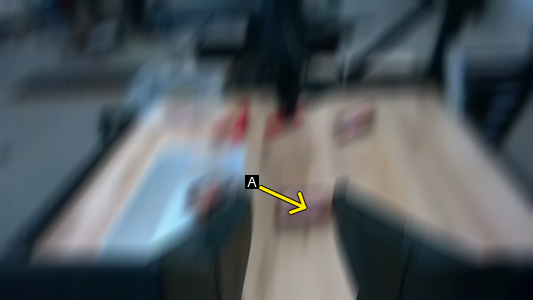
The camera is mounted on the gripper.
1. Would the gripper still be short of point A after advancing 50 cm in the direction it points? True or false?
False
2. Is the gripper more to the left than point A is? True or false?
True
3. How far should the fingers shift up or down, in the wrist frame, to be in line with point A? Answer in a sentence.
You need 14.8 cm down.
